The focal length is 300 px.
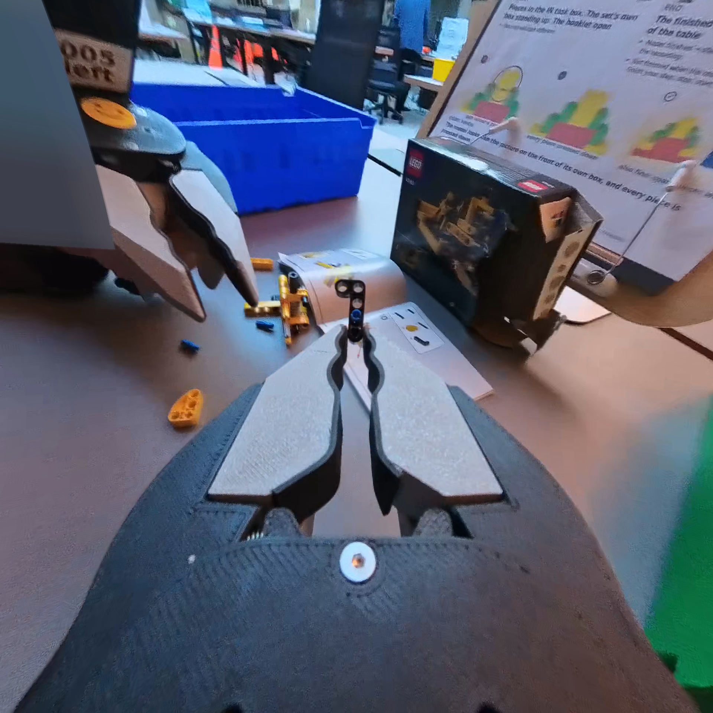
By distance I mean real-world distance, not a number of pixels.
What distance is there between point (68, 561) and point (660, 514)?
33.0 centimetres

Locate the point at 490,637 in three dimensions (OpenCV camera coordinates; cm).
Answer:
(1.9, 3.9, 4.2)

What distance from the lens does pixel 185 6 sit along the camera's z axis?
4232 millimetres

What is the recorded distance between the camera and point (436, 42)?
4881 mm

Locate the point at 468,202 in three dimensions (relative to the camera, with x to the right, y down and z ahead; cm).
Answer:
(9.0, -12.4, 24.2)

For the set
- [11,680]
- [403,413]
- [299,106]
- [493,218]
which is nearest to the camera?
[403,413]

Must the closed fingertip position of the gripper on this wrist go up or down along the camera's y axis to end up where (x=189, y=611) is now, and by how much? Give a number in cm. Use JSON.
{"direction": "down", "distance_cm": 5.2}

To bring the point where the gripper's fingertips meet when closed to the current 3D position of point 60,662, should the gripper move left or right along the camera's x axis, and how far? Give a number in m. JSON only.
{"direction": "left", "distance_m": 0.041}

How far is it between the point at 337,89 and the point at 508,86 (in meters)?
1.401

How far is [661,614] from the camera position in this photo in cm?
14.4

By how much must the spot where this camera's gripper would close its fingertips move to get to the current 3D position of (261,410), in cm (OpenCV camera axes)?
(-2.7, 3.0, -6.7)

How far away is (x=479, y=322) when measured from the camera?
0.953 feet

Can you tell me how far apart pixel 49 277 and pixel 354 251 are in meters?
0.275

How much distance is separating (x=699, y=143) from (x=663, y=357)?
18.2cm

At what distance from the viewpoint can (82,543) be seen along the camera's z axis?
0.145 metres

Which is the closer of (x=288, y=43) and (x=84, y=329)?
(x=84, y=329)

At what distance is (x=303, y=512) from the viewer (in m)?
0.071

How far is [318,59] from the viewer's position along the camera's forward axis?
4.536 ft

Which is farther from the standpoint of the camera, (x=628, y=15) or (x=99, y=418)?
(x=628, y=15)

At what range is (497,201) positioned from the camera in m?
0.219

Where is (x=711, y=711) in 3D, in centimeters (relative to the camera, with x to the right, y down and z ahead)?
(12.4, 12.4, 10.4)

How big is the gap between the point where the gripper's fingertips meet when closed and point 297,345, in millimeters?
109

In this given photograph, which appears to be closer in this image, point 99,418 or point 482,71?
point 99,418

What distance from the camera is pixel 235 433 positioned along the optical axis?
3.07 inches

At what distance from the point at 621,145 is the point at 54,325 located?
474 mm

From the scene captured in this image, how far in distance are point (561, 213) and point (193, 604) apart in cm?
27.5

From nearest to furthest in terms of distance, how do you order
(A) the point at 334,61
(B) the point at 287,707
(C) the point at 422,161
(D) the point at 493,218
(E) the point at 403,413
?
1. (B) the point at 287,707
2. (E) the point at 403,413
3. (D) the point at 493,218
4. (C) the point at 422,161
5. (A) the point at 334,61
